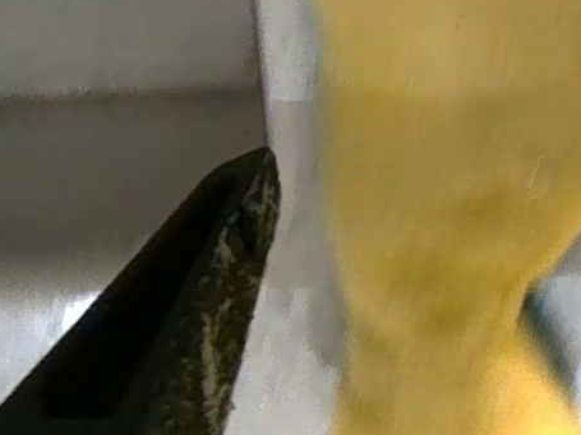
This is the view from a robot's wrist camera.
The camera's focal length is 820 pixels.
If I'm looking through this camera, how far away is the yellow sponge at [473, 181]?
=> 4.6 in
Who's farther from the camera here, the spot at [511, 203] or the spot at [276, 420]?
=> The spot at [276, 420]
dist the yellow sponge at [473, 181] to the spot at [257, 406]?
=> 2.3 in
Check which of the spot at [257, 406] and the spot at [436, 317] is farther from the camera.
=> The spot at [257, 406]
